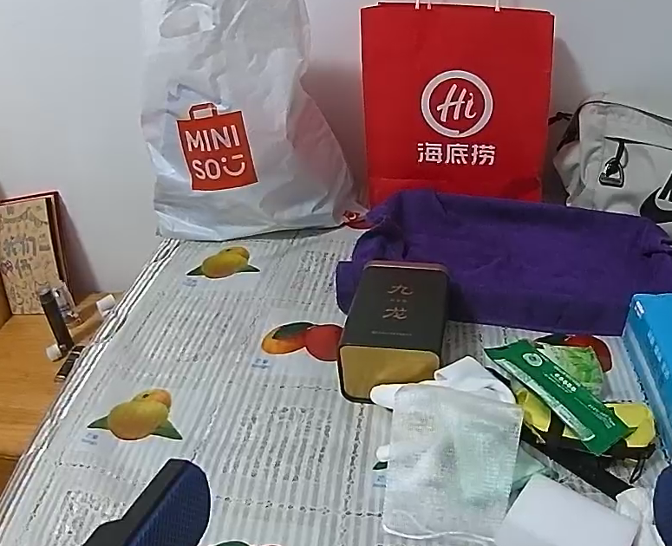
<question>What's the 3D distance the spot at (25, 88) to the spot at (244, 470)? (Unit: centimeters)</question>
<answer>77.1</answer>
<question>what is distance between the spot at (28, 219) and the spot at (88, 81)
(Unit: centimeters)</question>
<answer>27.1</answer>
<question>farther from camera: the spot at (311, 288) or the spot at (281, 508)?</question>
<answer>spot at (311, 288)</answer>
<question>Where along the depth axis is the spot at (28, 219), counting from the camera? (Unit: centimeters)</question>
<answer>84.6</answer>
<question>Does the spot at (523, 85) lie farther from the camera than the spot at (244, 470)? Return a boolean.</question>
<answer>True</answer>
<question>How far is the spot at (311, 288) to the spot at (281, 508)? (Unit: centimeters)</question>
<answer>27.5</answer>
